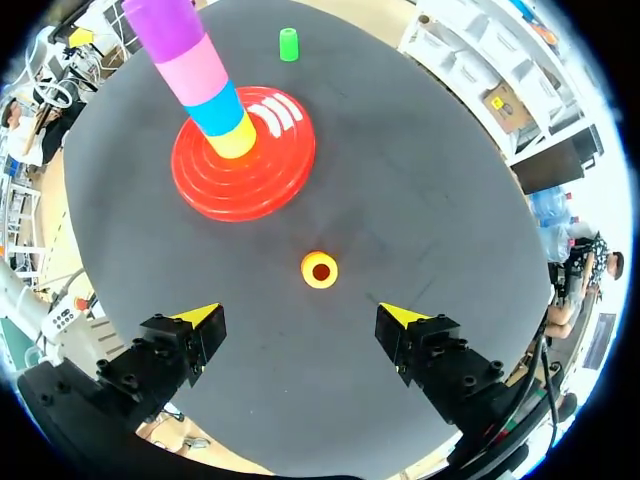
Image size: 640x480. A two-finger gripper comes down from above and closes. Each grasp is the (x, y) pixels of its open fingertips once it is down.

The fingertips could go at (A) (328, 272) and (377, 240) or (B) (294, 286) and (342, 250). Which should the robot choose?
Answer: B

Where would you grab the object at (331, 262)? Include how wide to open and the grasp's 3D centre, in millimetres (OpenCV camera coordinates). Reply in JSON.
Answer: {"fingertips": [[295, 282], [340, 253]], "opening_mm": 49, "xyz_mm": [10, 32, 191]}

